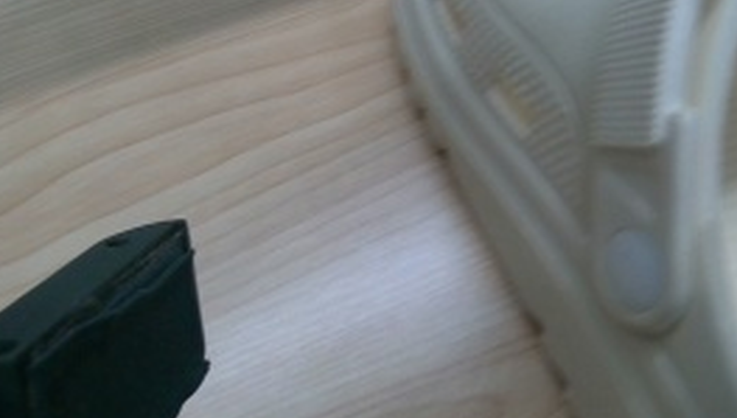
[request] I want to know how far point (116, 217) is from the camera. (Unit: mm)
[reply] Depth: 183 millimetres.
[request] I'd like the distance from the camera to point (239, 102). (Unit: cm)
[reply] 20.2 centimetres from the camera.
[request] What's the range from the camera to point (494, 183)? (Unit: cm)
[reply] Depth: 16.1 centimetres.
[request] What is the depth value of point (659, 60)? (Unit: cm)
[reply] It's roughly 10.0 centimetres from the lens.
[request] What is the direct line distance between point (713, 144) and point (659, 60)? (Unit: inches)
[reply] About 0.7 inches, straight-line.
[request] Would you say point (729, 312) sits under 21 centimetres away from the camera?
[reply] yes
